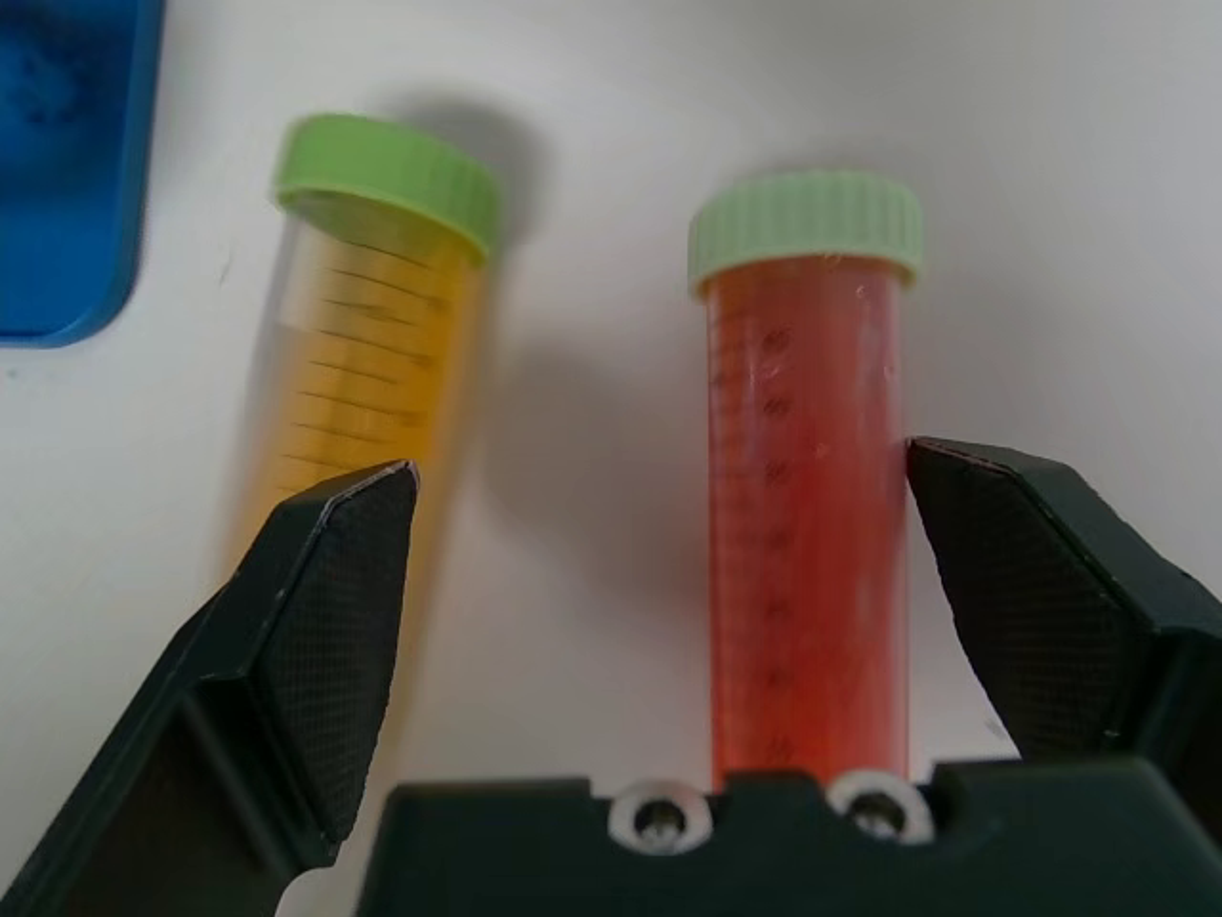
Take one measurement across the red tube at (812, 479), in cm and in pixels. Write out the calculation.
Physical size ≈ 2.6 cm
Edges: (709, 479), (904, 479)
Apparent size = 904 − 709 = 195 px
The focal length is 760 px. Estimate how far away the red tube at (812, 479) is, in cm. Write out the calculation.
Distance from the camera = focal length × physical size / apparent size = 760 × 2.6 / 195 = 10.1 cm
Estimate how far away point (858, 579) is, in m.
0.09
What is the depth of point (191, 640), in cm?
6.3
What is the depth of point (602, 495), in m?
0.12
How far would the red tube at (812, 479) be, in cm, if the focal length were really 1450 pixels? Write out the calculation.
Distance from the camera = focal length × physical size / apparent size = 1450 × 2.6 / 195 = 19.3 cm
